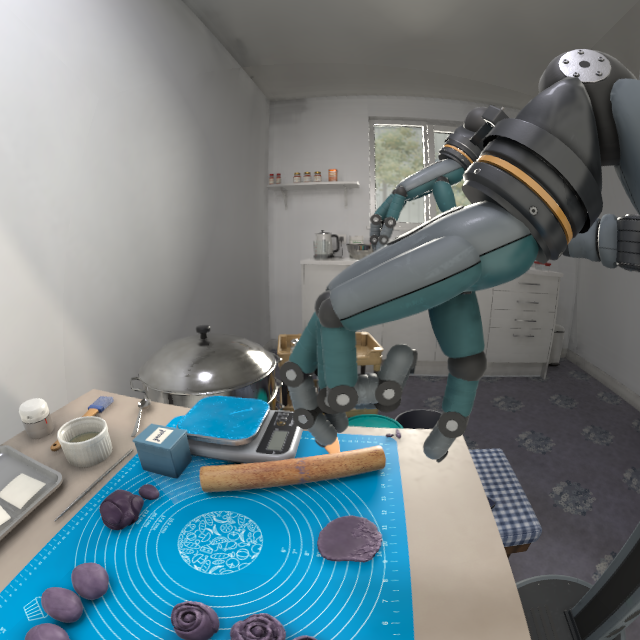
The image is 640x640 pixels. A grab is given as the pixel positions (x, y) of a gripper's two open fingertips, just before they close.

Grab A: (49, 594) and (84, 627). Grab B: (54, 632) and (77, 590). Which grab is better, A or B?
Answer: A

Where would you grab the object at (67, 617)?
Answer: [[67, 582], [97, 614]]

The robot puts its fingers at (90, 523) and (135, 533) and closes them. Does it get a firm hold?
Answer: No

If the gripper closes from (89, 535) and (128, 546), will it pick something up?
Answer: No

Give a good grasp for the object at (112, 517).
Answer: [[107, 537], [133, 492]]

